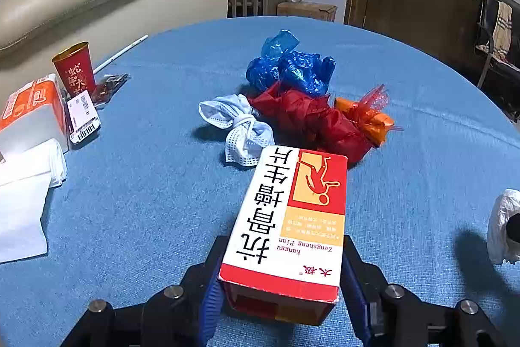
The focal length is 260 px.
Is the width of the orange-and-white box @ x=280, y=270 greater than 2 cm? Return a boolean.
Answer: True
Quick one: in the image, is the orange-and-white box @ x=280, y=270 right of the blue cloth @ x=144, y=201 or left of it?
Answer: right
Versus the orange-and-white box @ x=280, y=270, is the blue cloth @ x=144, y=201 closer or farther in camera depth?
Answer: farther
Reply with right or left: which side of the orange-and-white box @ x=280, y=270 is the red cup on in the image?
Answer: left
Assuming the blue cloth @ x=144, y=201 stays put, should the red cup be carried down or up in the picture to reach it?
Answer: down
The orange-and-white box @ x=280, y=270 is fixed in place. Closer to the camera or farther from it: which way does the red cup have to go to reach it?
Answer: closer
